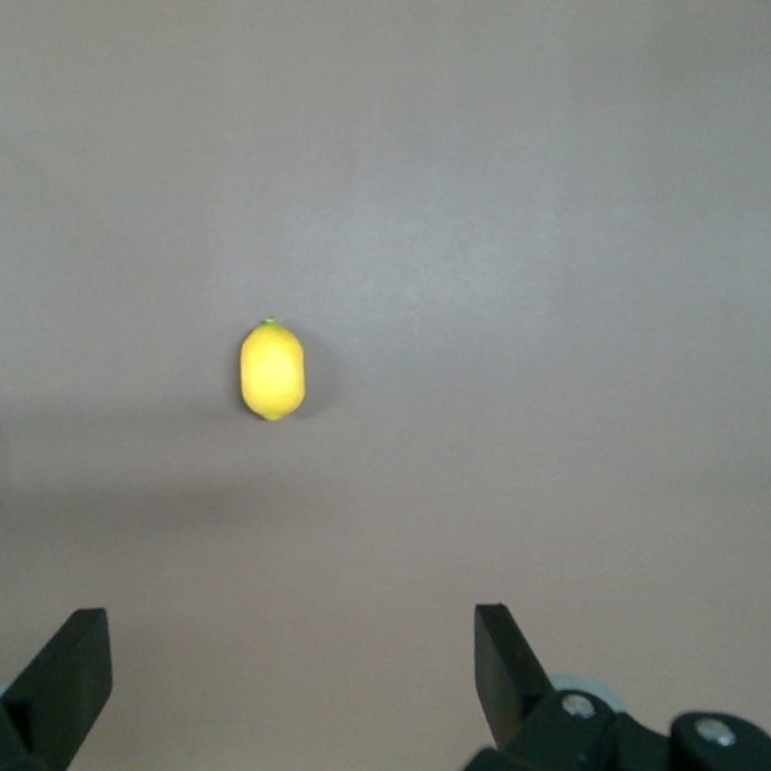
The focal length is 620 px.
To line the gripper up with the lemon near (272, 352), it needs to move four centimetres to the left.
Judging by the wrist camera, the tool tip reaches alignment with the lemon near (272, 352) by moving up.
